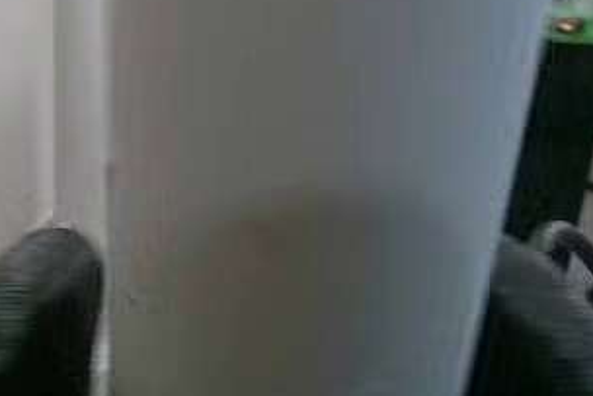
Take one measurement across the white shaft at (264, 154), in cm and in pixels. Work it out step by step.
Real size ≈ 3.3 cm
Opposite edges: (113, 150), (511, 162)
Apparent size = √((511 − 113)² + (162 − 150)²) = 398 px
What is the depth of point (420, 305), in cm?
6.3
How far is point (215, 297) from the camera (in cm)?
6.4
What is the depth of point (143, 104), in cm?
6.5
